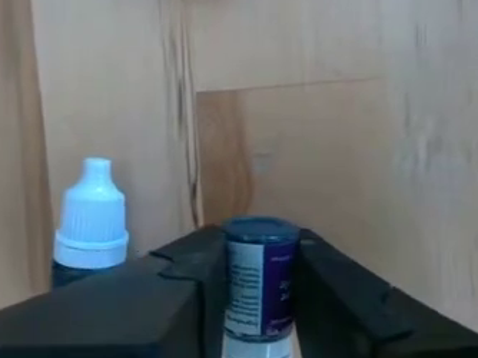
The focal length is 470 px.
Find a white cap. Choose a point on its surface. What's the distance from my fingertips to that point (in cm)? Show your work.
Where the fingertips would meet: at (264, 248), depth ≈ 10.9 cm
White cap: at (92, 236), depth ≈ 9.9 cm
Ahead = object depth − fingertip depth = 9.9 − 10.9 = -1.0 cm
Right of the fingertips ≈ -3.8 cm
Down from the fingertips ≈ -0.4 cm
Total distance = √(ahead² + right² + down²) = √((-1.0)² + (-3.8)² + (-0.4)²) = 3.9 cm
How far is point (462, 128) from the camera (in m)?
0.09
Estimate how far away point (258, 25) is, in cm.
9.6
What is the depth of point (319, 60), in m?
0.09
